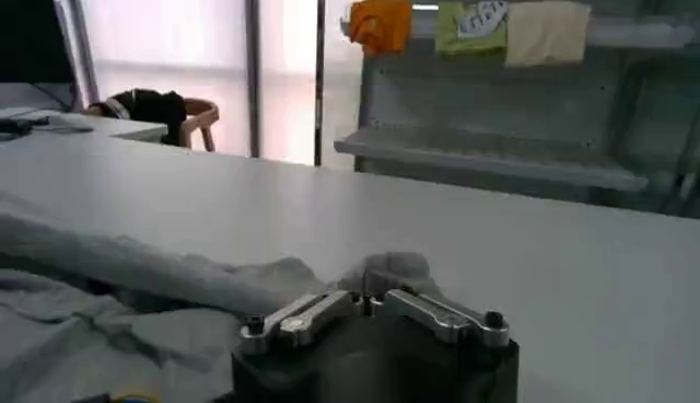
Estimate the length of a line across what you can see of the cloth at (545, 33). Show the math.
Real size ≈ 18.5 cm
Edges: (508, 33), (585, 33)
Apparent size = 585 - 508 = 77 px
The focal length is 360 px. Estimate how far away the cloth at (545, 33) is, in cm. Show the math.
Depth = focal length × real size / apparent size = 360 × 18.5 / 77 = 86.5 cm
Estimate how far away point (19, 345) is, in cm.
22.9
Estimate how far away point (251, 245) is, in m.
0.371
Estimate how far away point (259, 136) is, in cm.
199.0
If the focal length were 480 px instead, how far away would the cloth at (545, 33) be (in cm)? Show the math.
Depth = focal length × real size / apparent size = 480 × 18.5 / 77 = 115.3 cm
